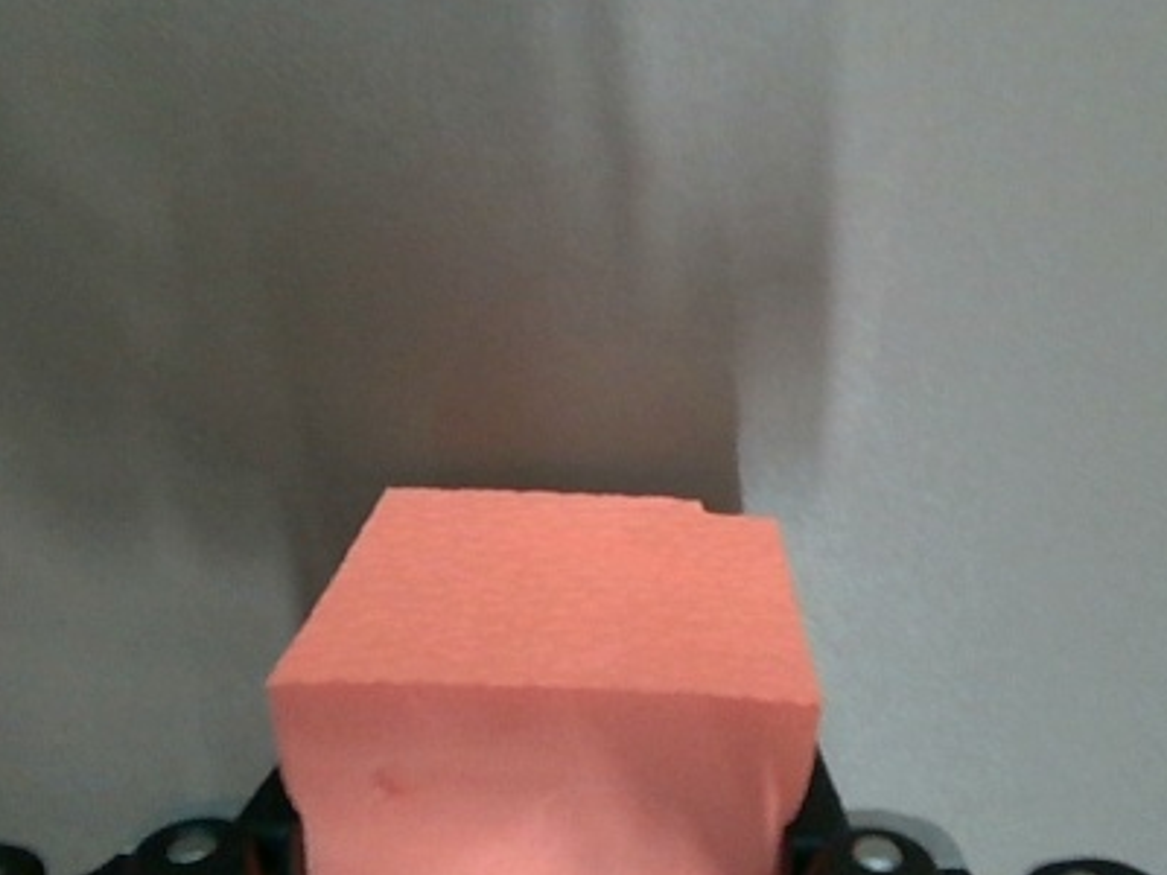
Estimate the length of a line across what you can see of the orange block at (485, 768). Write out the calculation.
Actual size ~ 5.5 cm
Endpoints: (284, 768), (809, 768)
Apparent size = 809 - 284 = 525 px
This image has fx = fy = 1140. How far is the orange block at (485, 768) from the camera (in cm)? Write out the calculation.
Depth = focal length * actual size / apparent size = 1140 * 5.5 / 525 = 11.9 cm
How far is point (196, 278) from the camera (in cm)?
16.8
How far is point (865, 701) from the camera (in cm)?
19.8
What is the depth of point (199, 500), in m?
0.177
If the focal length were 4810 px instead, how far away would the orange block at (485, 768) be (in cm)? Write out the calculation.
Depth = focal length * actual size / apparent size = 4810 * 5.5 / 525 = 50.4 cm
